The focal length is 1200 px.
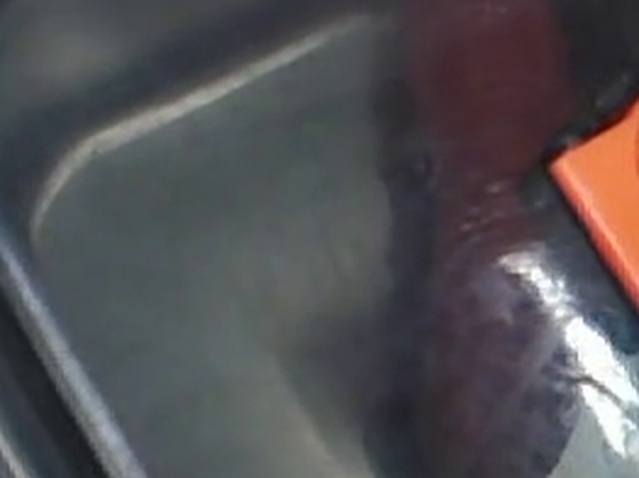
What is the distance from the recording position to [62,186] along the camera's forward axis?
0.190 meters

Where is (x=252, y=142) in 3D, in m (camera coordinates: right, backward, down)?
(-0.011, -0.199, -0.016)

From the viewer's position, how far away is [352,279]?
19.6 centimetres

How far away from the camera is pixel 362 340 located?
0.193 metres

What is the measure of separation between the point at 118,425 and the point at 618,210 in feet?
0.299

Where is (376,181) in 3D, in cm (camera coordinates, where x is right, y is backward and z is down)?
(1.0, -20.1, -1.0)

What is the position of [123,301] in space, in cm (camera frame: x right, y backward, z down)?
(-3.0, -18.7, 1.0)

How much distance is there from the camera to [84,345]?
184 mm

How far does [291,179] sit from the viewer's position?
0.650ft

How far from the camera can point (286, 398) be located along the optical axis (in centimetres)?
18.8

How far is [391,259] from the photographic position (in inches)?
7.80

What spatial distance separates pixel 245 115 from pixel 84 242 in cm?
3.4

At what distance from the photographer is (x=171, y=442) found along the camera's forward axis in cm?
18.2

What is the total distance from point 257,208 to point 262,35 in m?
0.030

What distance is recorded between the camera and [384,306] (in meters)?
0.196
